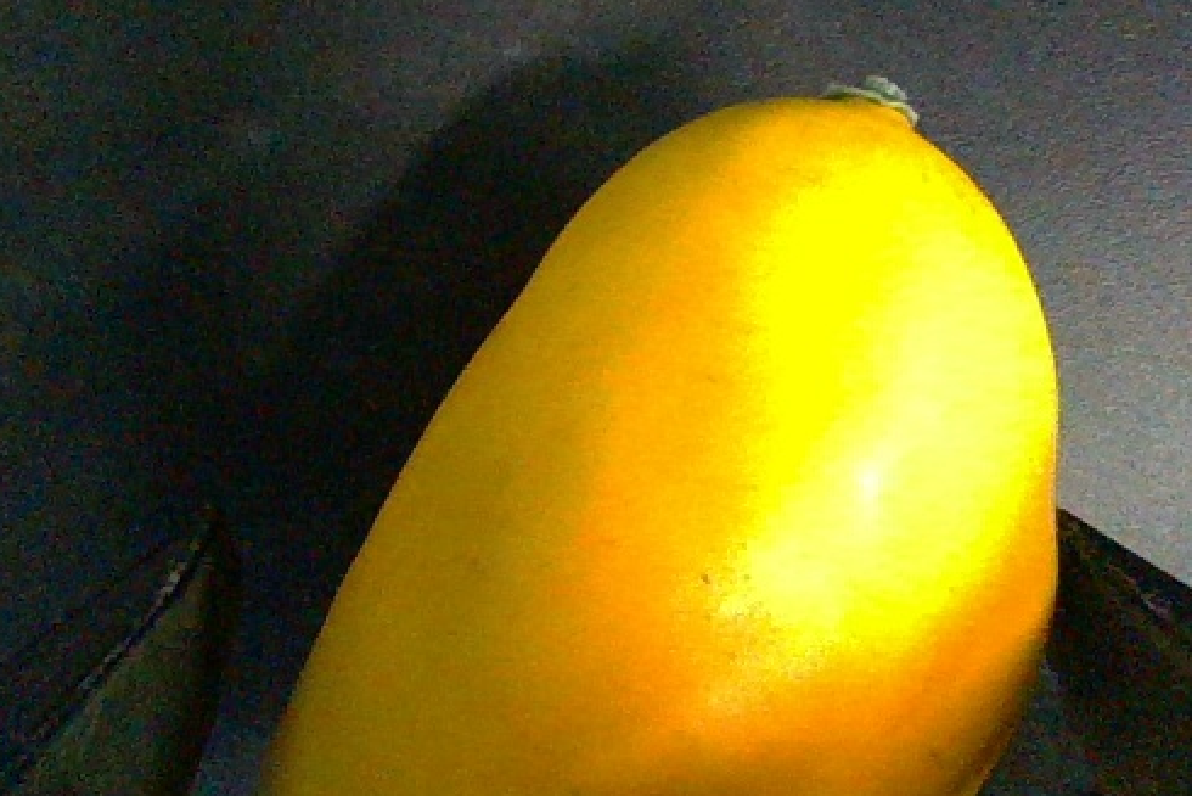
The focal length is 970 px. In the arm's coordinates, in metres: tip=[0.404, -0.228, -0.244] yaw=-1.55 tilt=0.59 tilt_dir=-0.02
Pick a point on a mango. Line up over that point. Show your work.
Mango: at (728, 546)
Going straight down, the gripper lands at: (609, 530)
Offset right in the picture ≈ 0.005 m
Offset up in the picture ≈ 0.004 m
Picture right, in the arm's axes = (cos(yaw), sin(yaw)) = (cos(-1.55), sin(-1.55)) = (0.021, -1.000)
Picture up, in the arm's axes = (-sin(yaw), cos(yaw)) = (1.000, 0.021)
Move = offset right × picture right + offset up × picture up = 0.005 × (0.021, -1.000) + 0.004 × (1.000, 0.021) = (0.004, -0.005) m
Target = tip + move = (0.404, -0.228) + (0.004, -0.005) = (0.408, -0.233) m
Length of the move = √(0.004² + (-0.005)²) = 0.006 m
Lined up already (within 0.02 m)? 0.006 < 0.02, so yes
